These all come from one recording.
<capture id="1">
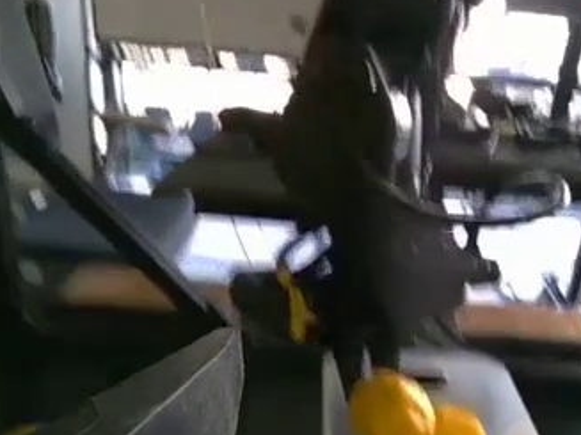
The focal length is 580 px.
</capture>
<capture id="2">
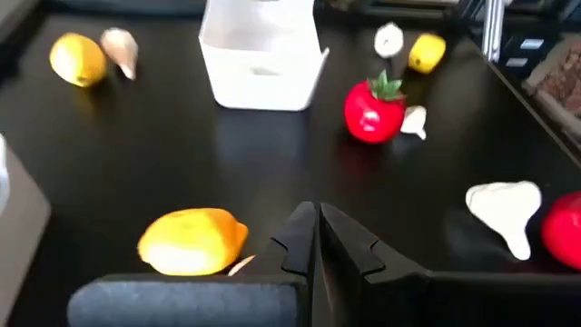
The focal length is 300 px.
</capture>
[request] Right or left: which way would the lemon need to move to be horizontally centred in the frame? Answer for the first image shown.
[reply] Left.
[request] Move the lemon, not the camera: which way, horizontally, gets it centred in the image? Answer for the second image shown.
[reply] Right.
